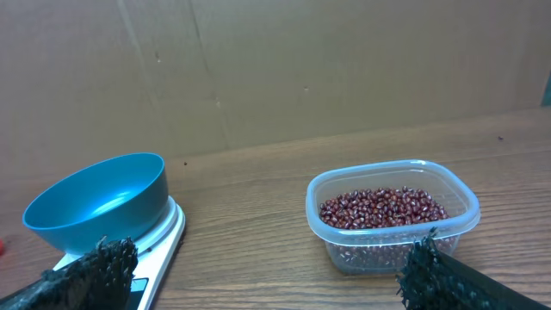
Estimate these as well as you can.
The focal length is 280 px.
Prompt: A person stands in front of the camera, facing it. Which of their hands, left or right, is farther from the bowl at pixel (366, 251)?
A: left B: right
Response: B: right

Prompt: If the image were mistakenly rotated a full 360 degrees, which side of centre would the bowl at pixel (366, 251) land on, right or left?
A: right B: left
Response: A: right

